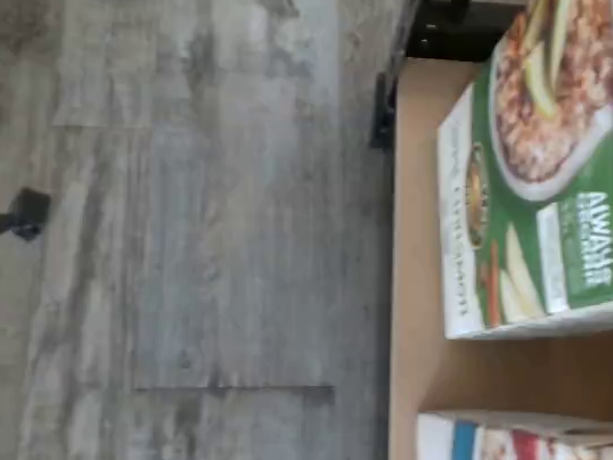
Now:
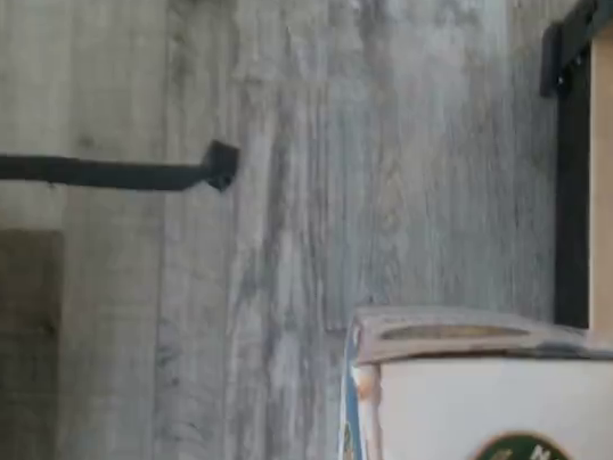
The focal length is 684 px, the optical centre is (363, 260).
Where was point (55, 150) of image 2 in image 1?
out of view
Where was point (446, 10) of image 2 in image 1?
[277, 62]
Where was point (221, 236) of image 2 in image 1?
[24, 286]
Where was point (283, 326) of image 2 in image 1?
[85, 384]
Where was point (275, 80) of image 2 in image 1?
[95, 127]
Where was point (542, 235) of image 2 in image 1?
[371, 287]
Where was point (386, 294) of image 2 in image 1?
[202, 349]
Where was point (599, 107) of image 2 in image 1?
[402, 153]
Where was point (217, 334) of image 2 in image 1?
[11, 393]
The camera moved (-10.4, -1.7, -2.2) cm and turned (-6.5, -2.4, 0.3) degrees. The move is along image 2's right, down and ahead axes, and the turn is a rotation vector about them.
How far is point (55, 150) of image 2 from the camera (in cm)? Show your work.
Match in image 1: out of view, so can't triangulate
Estimated depth ~ 49.1 cm
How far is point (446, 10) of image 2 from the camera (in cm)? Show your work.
Match in image 1: (277, 62)
Lens distortion: small
With the camera's turn undone = (277, 62) rotated by (6.5, 2.4, -0.3) degrees = (302, -24)
Disparity in x = 302 - 446 = -144 px
Pixels from centre = 302 - 363 = -61 px
Depth = (focal length * move right - pixels from centre * move ahead) / disparity = (684 * (-10.4) - (-61) * (-2.2)) / (-144) = (-7113.6 - 134.2) / (-144) = -7247.8 / (-144) = 50.3 cm
